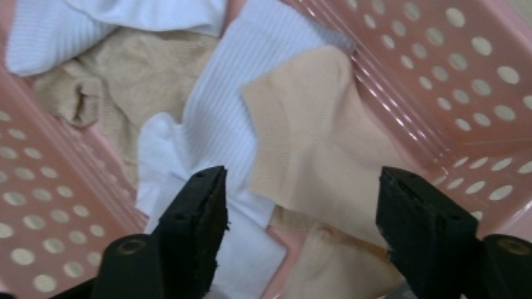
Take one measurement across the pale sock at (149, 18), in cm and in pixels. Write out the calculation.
True size ~ 7.3 cm
Edges: (92, 18), (223, 18)
Size in the image = 223 - 92 = 131 px
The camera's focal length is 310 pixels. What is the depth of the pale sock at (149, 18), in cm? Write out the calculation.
Distance = focal length * true size / size in the image = 310 * 7.3 / 131 = 17.3 cm
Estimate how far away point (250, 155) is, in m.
0.174
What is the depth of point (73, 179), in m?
0.191
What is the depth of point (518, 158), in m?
0.128
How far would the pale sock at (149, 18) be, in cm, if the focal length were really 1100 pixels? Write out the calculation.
Distance = focal length * true size / size in the image = 1100 * 7.3 / 131 = 61.3 cm
